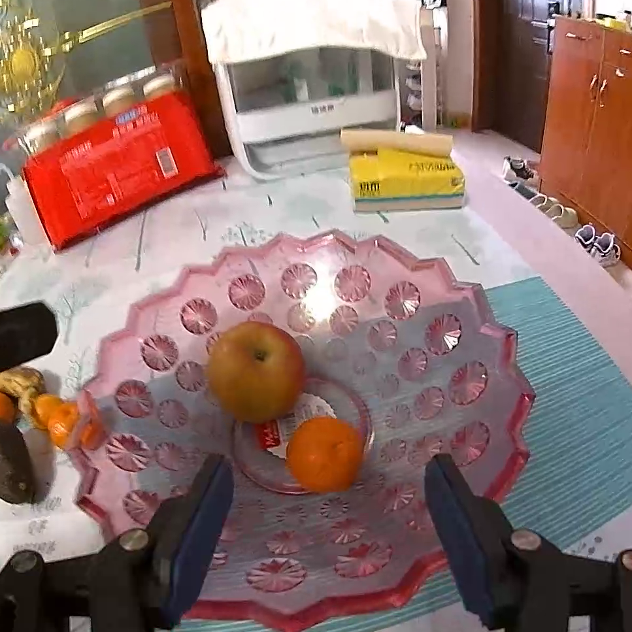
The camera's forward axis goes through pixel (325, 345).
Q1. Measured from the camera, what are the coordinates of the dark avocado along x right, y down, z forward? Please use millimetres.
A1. (-248, 81, 221)

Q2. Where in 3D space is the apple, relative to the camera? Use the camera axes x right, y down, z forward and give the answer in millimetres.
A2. (-44, 9, 242)

